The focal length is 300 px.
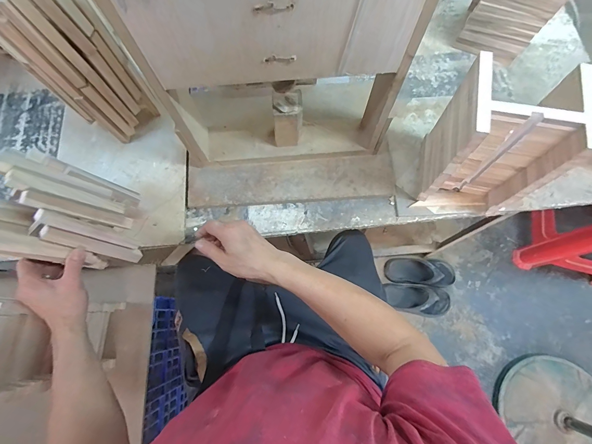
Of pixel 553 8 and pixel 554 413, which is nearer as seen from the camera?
pixel 553 8

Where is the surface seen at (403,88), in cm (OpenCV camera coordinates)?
(26.9, -33.4, 74.1)

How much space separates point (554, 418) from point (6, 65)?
6.303 feet

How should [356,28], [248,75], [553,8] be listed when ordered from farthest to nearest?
[553,8] > [248,75] > [356,28]

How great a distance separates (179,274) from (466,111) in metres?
0.705

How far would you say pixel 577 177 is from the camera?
652 millimetres

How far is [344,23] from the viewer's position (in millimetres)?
361

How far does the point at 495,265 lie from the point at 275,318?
41.51 inches

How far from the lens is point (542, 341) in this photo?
1.130m

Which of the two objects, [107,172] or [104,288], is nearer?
[107,172]

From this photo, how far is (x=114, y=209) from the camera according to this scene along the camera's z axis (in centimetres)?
48.3

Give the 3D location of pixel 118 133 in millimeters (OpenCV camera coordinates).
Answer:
(-398, -198, 664)

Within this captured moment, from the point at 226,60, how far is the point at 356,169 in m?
0.366

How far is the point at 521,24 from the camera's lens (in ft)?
2.162

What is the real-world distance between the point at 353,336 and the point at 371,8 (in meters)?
0.412

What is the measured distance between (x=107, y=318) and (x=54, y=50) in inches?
23.14

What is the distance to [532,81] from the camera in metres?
0.722

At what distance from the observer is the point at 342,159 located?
2.219 feet

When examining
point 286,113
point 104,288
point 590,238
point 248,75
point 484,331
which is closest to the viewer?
point 248,75

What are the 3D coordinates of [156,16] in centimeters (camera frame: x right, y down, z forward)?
(-15.8, -23.3, 33.5)

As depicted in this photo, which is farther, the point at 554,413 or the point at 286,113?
the point at 554,413

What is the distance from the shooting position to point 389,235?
4.238 feet

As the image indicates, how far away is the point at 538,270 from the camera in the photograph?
1214 mm
